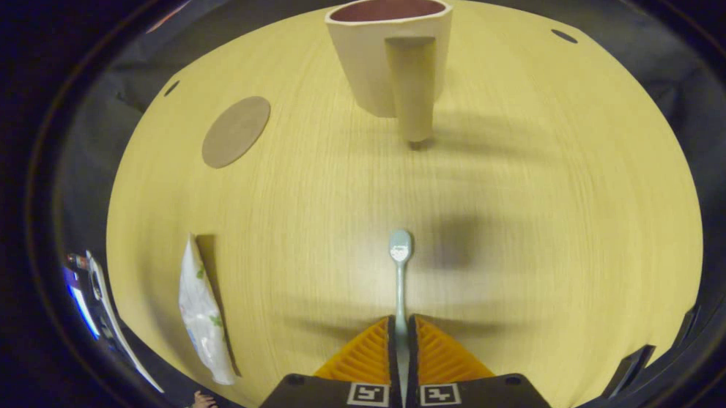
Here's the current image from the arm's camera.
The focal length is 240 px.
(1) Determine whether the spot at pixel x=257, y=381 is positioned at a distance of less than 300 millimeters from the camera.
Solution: Yes.
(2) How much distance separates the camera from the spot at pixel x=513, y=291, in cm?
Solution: 12.4
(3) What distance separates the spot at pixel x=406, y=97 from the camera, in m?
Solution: 0.115
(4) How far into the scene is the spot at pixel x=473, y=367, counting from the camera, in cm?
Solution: 7.2
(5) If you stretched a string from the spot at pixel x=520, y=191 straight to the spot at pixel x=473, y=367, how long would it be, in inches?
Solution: 5.3
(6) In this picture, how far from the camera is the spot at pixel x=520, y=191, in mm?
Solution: 145
